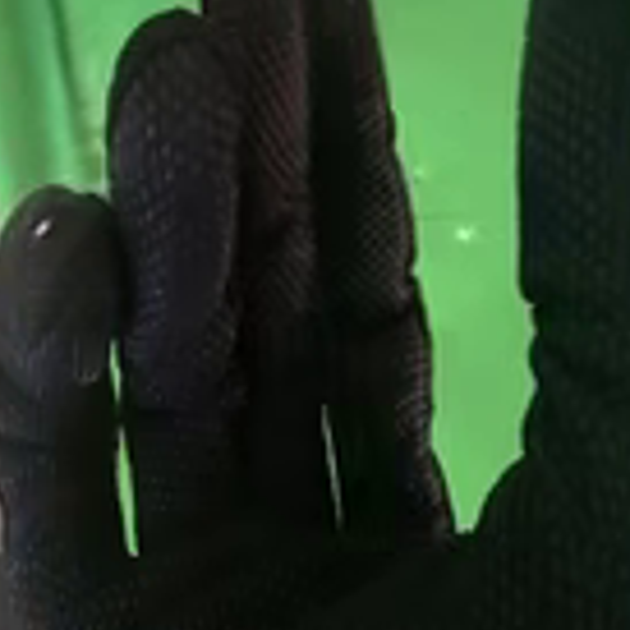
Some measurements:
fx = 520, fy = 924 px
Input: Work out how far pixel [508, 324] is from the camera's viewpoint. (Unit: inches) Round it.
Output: Looks like 52 inches.
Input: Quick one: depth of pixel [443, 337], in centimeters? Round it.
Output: Somewhere near 133 centimeters.
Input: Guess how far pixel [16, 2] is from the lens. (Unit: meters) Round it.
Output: Maybe 1.12 meters.
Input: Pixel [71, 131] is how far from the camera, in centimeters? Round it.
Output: 119 centimeters from the camera.
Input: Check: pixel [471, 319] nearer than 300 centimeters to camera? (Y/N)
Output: Y
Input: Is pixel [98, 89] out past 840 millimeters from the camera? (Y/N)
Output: Y
